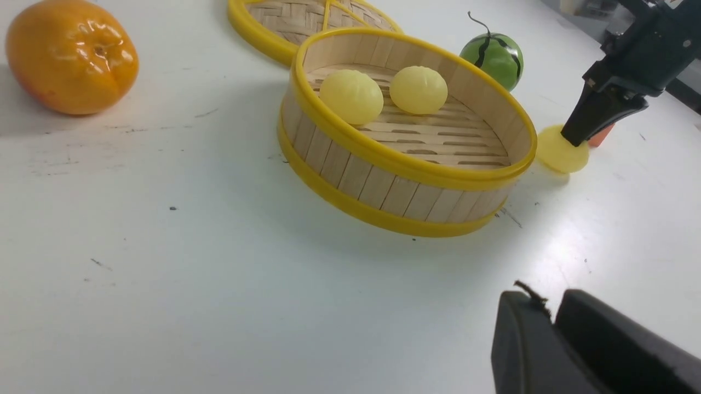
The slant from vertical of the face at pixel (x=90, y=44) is 39 deg.
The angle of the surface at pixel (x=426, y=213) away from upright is 1 deg.
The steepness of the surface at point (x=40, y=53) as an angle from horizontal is 61 deg.
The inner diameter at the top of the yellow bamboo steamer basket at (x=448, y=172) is 0.193 m.
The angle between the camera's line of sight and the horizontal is 39 deg.
